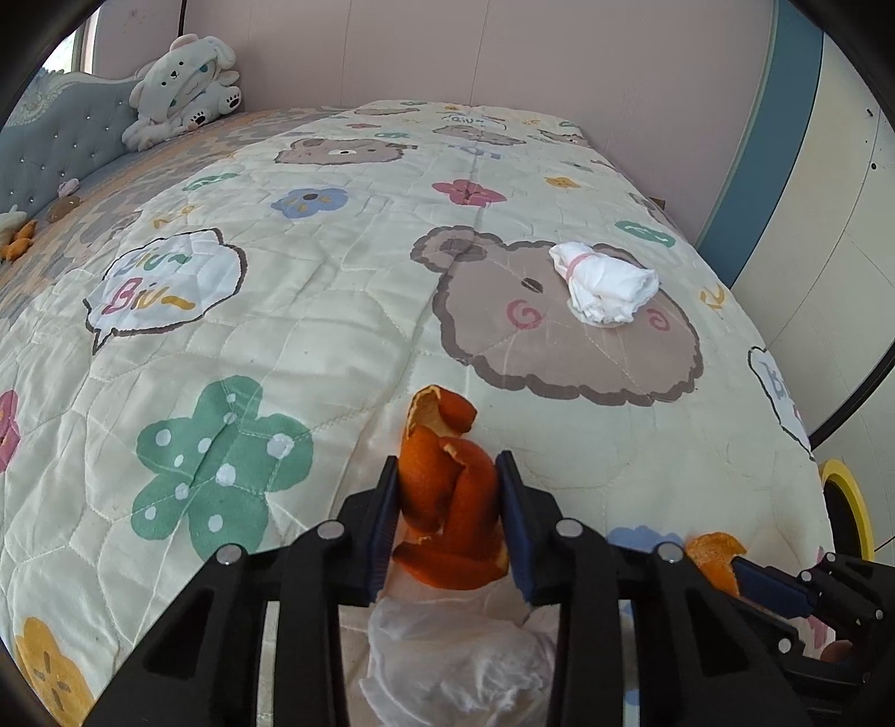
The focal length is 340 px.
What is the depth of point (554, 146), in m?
0.729
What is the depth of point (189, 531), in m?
0.097
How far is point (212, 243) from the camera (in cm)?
22.6
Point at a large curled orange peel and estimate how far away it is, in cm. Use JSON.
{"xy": [455, 548], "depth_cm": 9.8}
